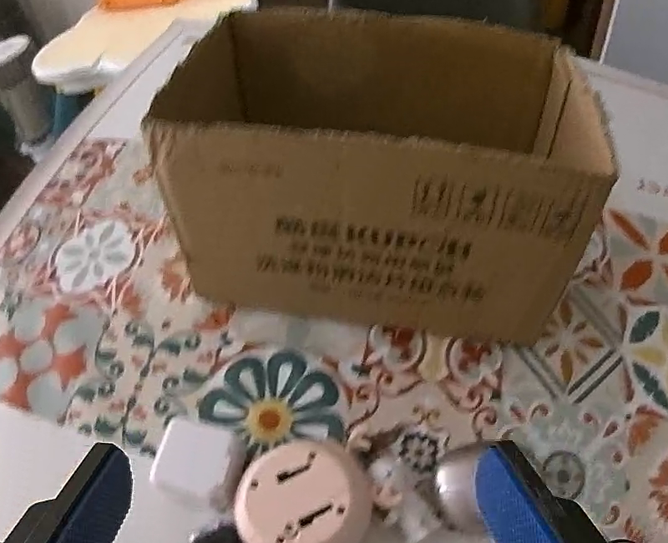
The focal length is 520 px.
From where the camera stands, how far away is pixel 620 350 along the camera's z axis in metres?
0.322

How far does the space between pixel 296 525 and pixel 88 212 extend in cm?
33.1

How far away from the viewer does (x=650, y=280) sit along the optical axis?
0.360 metres

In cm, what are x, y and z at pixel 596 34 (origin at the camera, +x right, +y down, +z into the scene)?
(61.2, -55.8, 99.5)

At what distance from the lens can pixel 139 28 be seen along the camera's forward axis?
124.7 cm

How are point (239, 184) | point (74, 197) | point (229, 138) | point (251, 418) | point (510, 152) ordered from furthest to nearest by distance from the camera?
1. point (74, 197)
2. point (510, 152)
3. point (251, 418)
4. point (239, 184)
5. point (229, 138)

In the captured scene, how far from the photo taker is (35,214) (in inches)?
16.71

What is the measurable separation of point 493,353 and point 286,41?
0.251m

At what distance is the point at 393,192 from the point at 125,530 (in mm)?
237

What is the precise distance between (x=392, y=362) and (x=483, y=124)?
0.183 m

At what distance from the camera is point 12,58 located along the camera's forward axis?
1.197m

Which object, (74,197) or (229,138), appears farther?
(74,197)

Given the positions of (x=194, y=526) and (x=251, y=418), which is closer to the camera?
(x=194, y=526)

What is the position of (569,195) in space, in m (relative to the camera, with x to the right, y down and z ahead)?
(0.106, -0.036, 0.213)

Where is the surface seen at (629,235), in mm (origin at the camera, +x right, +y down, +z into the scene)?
(254, -35, 391)

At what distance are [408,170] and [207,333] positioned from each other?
186 mm

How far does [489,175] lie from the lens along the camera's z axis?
21.6cm

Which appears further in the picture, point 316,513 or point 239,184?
point 239,184

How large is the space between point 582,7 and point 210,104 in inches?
45.09

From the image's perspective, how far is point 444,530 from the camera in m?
0.254

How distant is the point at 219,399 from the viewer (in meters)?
0.307

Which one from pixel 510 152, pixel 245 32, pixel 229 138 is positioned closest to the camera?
pixel 229 138

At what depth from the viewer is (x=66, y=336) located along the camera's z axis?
338mm
